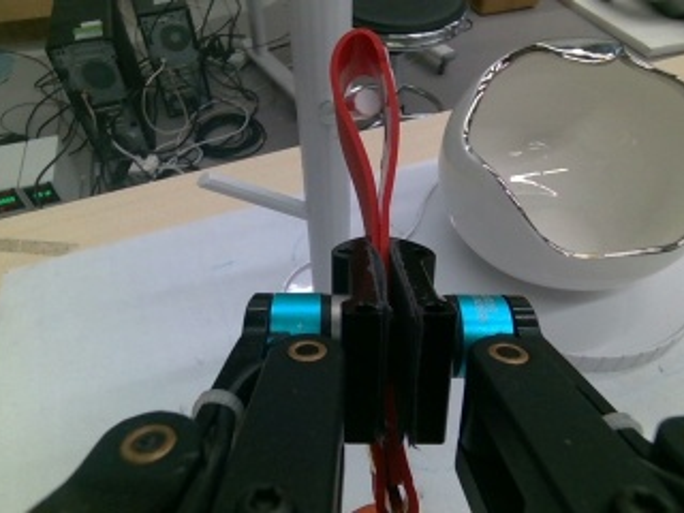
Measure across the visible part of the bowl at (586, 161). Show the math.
Physical span ≈ 12.7 cm
Edge pixels: (519, 276), (642, 63)
Span in pixels = √((642 - 519)² + (276 - 63)²) = 246 px
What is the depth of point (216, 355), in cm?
25.5
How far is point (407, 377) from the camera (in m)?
0.082
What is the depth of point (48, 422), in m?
0.233
